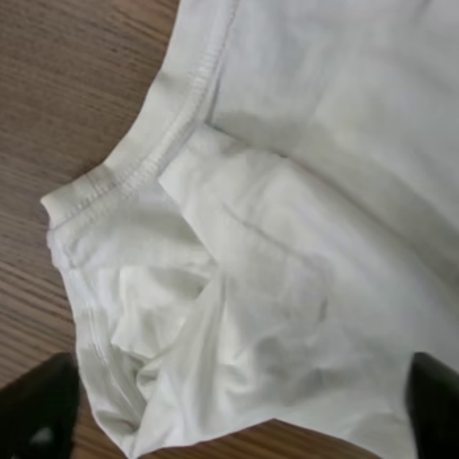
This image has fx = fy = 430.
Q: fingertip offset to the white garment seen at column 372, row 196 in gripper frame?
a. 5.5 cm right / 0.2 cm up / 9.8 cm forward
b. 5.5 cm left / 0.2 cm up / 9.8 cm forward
a
